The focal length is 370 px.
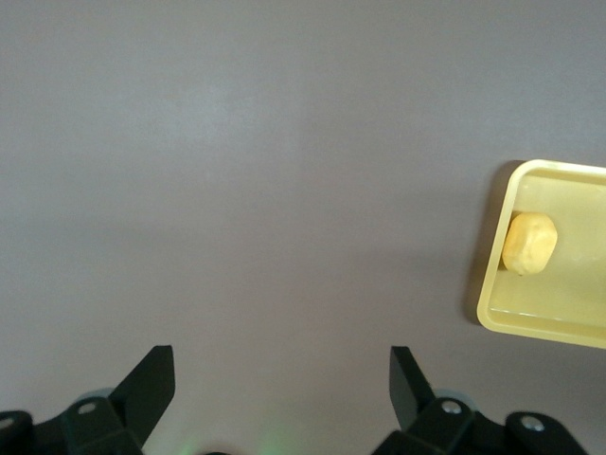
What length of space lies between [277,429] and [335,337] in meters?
0.216

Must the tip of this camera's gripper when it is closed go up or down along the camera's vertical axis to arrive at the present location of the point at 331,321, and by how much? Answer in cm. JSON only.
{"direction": "down", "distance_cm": 8.7}

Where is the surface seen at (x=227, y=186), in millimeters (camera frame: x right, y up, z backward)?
(-123, 71, -580)

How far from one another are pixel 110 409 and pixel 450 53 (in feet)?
1.836

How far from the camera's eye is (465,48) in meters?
0.500

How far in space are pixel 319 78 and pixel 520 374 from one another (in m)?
0.565

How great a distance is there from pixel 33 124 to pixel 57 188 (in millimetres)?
106

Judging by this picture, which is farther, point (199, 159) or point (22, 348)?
point (22, 348)

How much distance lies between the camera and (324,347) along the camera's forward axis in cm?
62.0

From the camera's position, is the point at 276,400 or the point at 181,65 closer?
the point at 181,65

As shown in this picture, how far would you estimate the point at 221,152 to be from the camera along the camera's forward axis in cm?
56.9

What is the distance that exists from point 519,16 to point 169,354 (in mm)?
585

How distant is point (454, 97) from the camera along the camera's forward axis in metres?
0.515

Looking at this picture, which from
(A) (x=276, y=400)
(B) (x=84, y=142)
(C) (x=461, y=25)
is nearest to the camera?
(C) (x=461, y=25)

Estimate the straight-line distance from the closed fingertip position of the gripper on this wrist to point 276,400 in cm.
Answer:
54.5

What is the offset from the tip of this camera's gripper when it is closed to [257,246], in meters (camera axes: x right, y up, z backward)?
(-0.069, 0.037, -0.431)

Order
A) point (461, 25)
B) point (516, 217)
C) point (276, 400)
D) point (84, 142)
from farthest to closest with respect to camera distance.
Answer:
1. point (276, 400)
2. point (84, 142)
3. point (516, 217)
4. point (461, 25)

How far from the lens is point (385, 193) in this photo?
1.819 ft

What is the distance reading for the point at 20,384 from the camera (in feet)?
2.332

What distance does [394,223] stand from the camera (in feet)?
1.846

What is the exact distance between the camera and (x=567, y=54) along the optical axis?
488 millimetres

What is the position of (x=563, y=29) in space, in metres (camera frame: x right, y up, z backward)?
(0.341, 0.266, -0.482)

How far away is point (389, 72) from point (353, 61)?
0.054m

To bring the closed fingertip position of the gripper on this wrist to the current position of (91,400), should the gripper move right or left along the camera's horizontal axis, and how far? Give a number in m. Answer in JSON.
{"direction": "left", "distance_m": 0.053}

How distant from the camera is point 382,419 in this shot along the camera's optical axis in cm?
63.6

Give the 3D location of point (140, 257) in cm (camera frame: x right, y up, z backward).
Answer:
(-28.2, -4.4, -62.3)

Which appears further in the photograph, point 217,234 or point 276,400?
point 276,400
